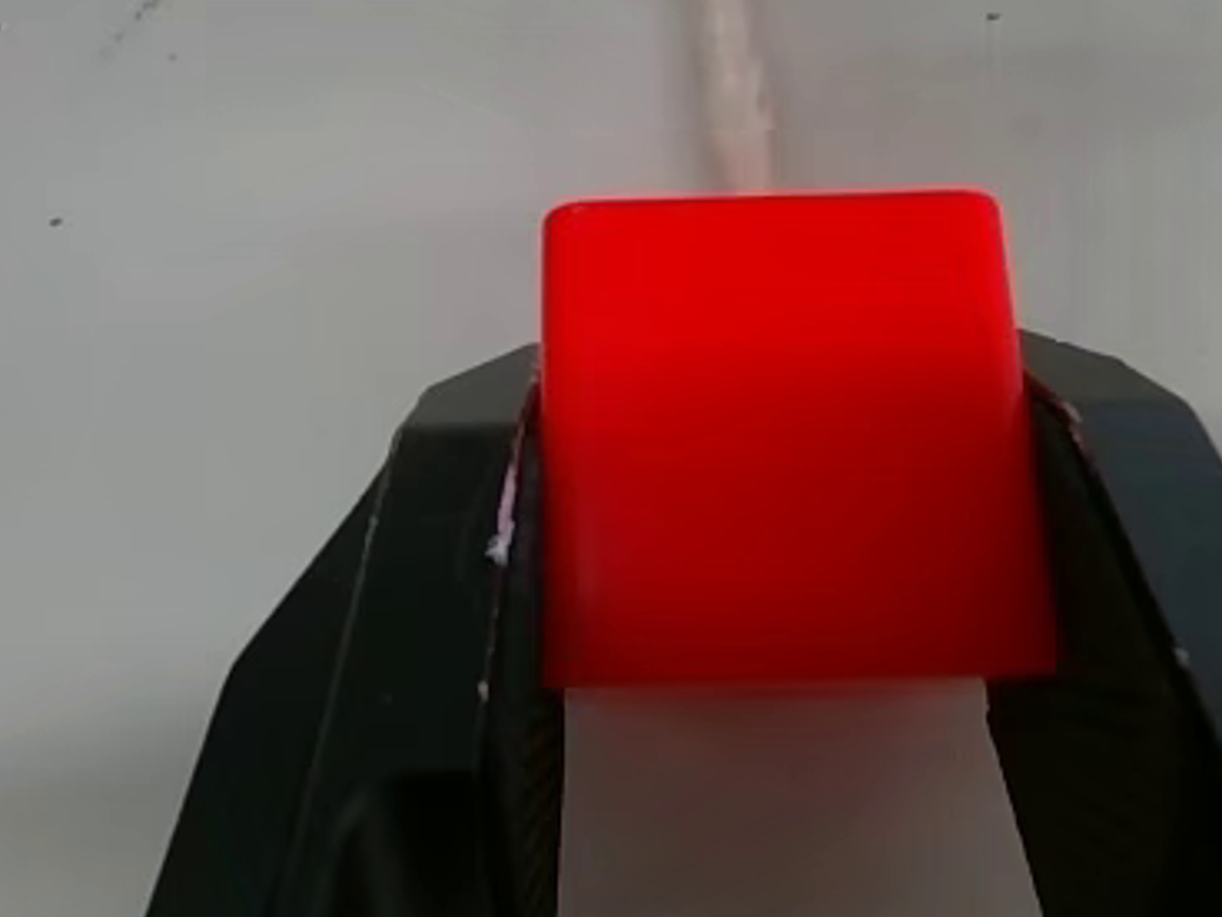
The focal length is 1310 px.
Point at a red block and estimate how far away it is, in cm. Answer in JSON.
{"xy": [785, 436], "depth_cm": 7.7}
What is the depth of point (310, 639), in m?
0.065
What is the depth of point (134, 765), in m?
0.092
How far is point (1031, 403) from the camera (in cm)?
7.8
